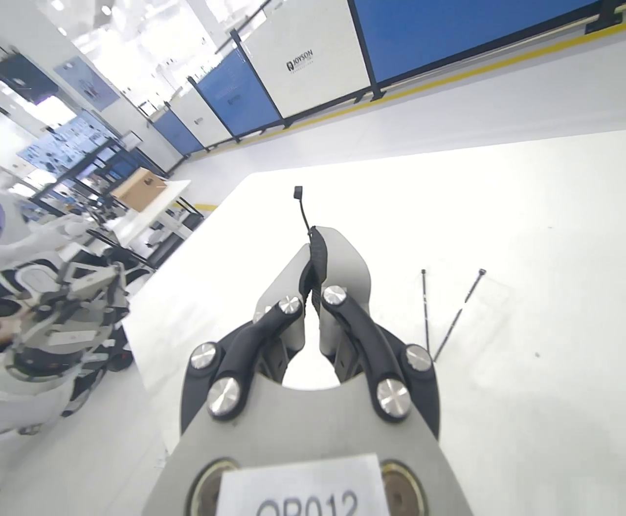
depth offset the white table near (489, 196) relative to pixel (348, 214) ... -0.11 meters
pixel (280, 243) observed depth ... 0.44 meters
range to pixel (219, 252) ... 0.53 meters
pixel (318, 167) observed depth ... 0.56 meters
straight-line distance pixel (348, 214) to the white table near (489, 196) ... 0.20 meters
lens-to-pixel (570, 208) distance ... 0.23 meters
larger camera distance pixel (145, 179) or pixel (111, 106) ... pixel (111, 106)
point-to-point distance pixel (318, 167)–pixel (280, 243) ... 0.24 meters
